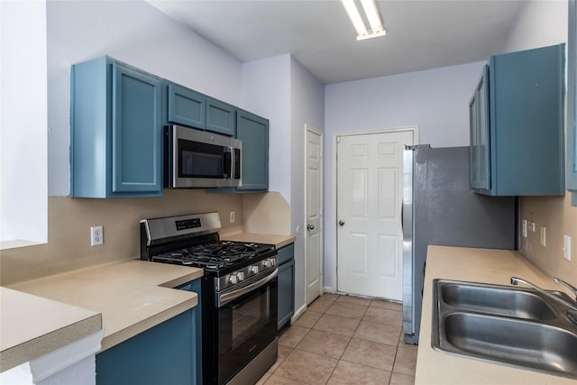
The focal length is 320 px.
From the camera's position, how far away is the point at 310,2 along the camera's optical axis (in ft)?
7.78

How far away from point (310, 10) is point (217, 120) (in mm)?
1101

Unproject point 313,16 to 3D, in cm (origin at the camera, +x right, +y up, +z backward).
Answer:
(20, 140, -258)

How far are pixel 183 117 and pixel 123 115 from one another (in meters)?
0.45

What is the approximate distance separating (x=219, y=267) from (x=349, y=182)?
255 centimetres

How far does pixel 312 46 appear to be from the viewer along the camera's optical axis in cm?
312

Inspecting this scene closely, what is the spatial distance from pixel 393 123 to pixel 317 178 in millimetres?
1115

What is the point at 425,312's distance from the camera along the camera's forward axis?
4.36 ft

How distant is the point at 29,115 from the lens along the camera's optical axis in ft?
5.89

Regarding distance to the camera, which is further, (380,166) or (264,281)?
(380,166)

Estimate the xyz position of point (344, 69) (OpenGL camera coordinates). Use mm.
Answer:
(648, 1410, -3730)

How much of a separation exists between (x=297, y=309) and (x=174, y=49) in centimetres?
270

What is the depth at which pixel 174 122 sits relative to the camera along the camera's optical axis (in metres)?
2.16

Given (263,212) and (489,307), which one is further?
(263,212)

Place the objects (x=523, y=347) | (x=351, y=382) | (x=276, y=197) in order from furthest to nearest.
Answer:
(x=276, y=197) → (x=351, y=382) → (x=523, y=347)

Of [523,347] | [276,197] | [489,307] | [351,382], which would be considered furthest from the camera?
[276,197]

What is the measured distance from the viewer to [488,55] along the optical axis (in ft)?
10.9

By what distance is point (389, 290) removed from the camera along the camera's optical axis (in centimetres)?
394

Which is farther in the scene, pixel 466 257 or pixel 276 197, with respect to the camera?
pixel 276 197

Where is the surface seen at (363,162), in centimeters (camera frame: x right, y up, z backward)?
(94, 37, -405)

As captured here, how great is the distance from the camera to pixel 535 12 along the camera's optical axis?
2.06 metres

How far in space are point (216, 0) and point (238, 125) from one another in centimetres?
94

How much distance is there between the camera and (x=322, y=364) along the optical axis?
8.36 feet
